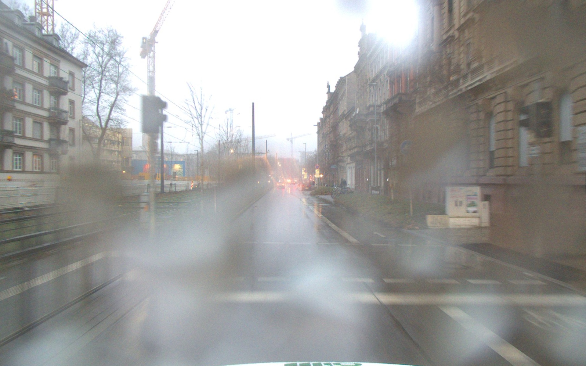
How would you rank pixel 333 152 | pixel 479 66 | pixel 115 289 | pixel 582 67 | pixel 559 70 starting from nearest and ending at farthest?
pixel 115 289 → pixel 582 67 → pixel 559 70 → pixel 479 66 → pixel 333 152

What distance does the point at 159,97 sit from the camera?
32.9ft

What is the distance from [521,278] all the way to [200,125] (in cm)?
1423

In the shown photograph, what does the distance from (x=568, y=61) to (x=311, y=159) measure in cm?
4754

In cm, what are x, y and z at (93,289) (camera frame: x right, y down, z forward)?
(-250, 128, 604)

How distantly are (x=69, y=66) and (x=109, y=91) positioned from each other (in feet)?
25.3

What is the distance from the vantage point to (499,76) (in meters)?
23.4

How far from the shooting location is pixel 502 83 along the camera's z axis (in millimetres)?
23474

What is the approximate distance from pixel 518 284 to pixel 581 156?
11989 mm

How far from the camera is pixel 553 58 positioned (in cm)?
1928

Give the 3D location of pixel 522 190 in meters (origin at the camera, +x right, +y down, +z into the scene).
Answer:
(10.05, 0.46, 22.02)

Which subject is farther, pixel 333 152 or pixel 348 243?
pixel 333 152

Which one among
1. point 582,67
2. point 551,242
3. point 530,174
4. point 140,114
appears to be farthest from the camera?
point 530,174

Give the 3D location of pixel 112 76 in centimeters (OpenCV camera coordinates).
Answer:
(-2433, -1304, 6485)

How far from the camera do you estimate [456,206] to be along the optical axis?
1778 centimetres

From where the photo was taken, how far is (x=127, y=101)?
67.1 metres

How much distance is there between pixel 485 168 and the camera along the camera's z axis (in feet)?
86.6

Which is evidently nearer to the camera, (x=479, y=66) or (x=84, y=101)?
(x=479, y=66)

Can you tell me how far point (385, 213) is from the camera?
2164cm

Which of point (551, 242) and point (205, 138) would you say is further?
point (205, 138)

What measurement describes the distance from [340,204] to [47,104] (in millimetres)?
34252

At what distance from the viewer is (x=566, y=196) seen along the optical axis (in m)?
18.5

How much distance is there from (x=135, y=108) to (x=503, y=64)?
18.2 meters
